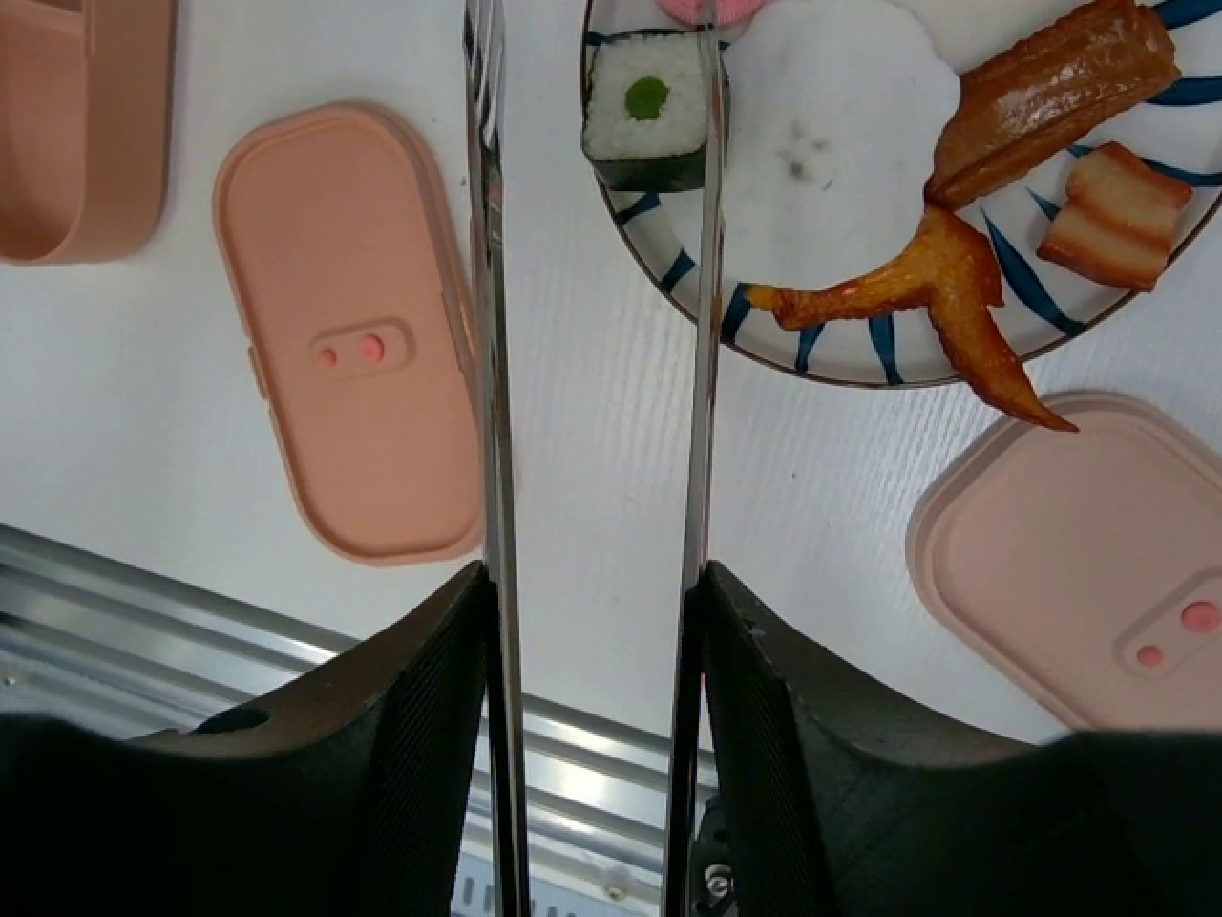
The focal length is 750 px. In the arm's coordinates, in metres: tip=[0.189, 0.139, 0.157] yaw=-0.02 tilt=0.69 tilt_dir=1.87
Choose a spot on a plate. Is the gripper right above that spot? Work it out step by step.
Plate: pixel (892, 352)
Going straight down, the gripper lands at: (689, 436)
Error right in the picture ≈ 0.069 m
Error up in the picture ≈ 0.034 m
Picture right, in the arm's axes = (cos(yaw), sin(yaw)) = (cos(-0.02), sin(-0.02)) = (1.000, -0.020)
Picture up, in the arm's axes = (-sin(yaw), cos(yaw)) = (0.020, 1.000)
Move = error right × picture right + error up × picture up = 0.069 × (1.000, -0.020) + 0.034 × (0.020, 1.000) = (0.070, 0.033) m
Goal = tip + move = (0.189, 0.139) + (0.070, 0.033) = (0.259, 0.172) m
Length of the move = √(0.070² + 0.033²) = 0.077 m
Lined up (within 0.02 m)? 0.077 ≥ 0.02, so no
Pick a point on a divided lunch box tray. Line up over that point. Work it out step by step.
Divided lunch box tray: pixel (86, 65)
Going straight down, the gripper lands at: (689, 436)
Error right in the picture ≈ -0.216 m
Error up in the picture ≈ 0.130 m
Picture right, in the arm's axes = (cos(yaw), sin(yaw)) = (cos(-0.02), sin(-0.02)) = (1.000, -0.020)
Picture up, in the arm's axes = (-sin(yaw), cos(yaw)) = (0.020, 1.000)
Move = error right × picture right + error up × picture up = -0.216 × (1.000, -0.020) + 0.130 × (0.020, 1.000) = (-0.213, 0.134) m
Goal = tip + move = (0.189, 0.139) + (-0.213, 0.134) = (-0.024, 0.273) m
Length of the move = √((-0.213)² + 0.134²) = 0.252 m
Lined up to begin with (within 0.02 m)? 0.252 ≥ 0.02, so no
